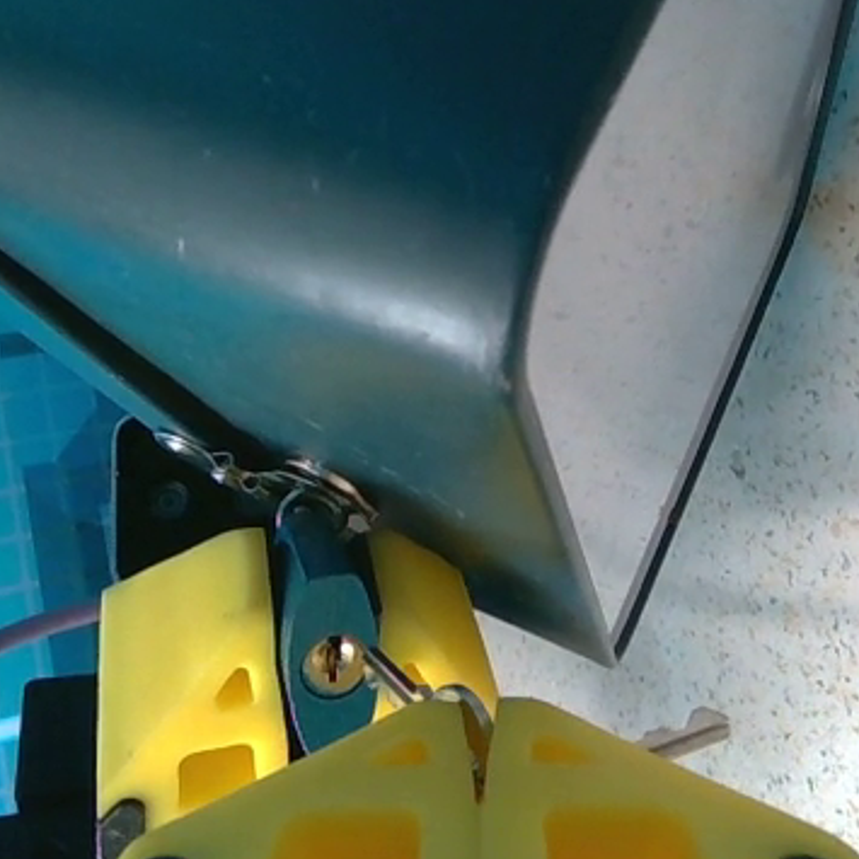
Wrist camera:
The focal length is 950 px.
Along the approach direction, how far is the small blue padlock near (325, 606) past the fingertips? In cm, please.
About 2.8 cm, forward only.

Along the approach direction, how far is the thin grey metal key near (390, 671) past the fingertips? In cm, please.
About 2.7 cm, forward only.

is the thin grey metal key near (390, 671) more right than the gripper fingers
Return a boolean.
False

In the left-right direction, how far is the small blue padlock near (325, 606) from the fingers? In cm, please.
About 2.0 cm to the left.

